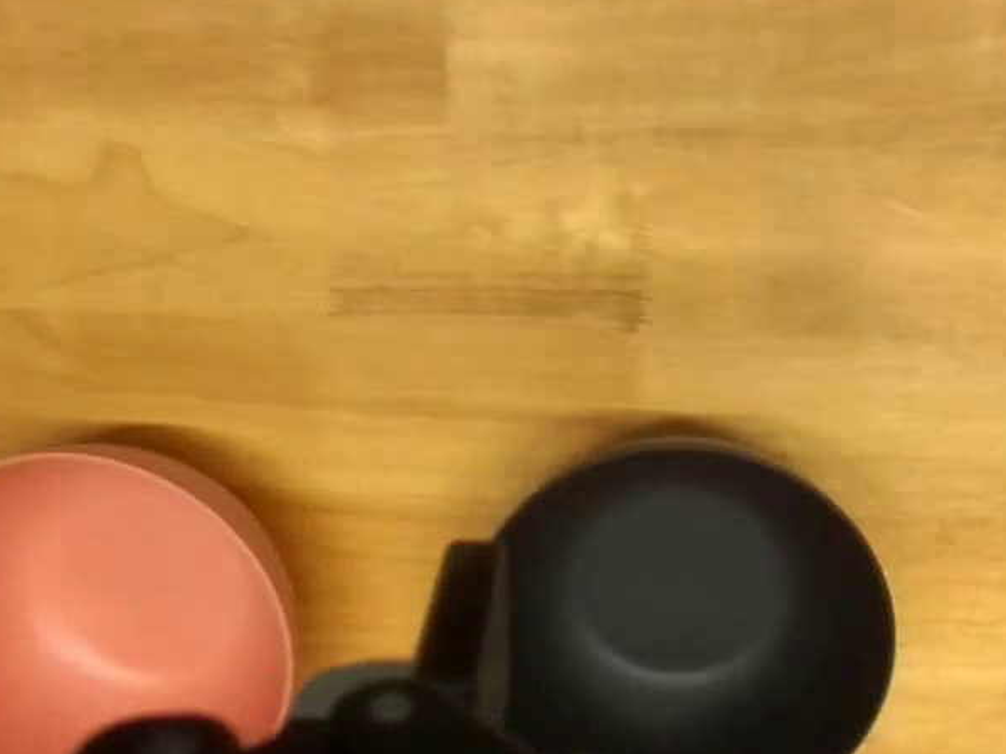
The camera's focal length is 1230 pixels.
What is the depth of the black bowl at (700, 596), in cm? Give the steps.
Physical span ≈ 17.6 cm
Edge pixels: (497, 538), (879, 705)
Span in pixels = √((879 − 497)² + (705 − 538)²) = 417 px
Distance from the camera = focal length × physical span ÷ span in pixels = 1230 × 17.6 ÷ 417 = 51.9 cm
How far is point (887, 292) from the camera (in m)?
0.504
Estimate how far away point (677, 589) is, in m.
0.551
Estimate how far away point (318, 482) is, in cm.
54.9
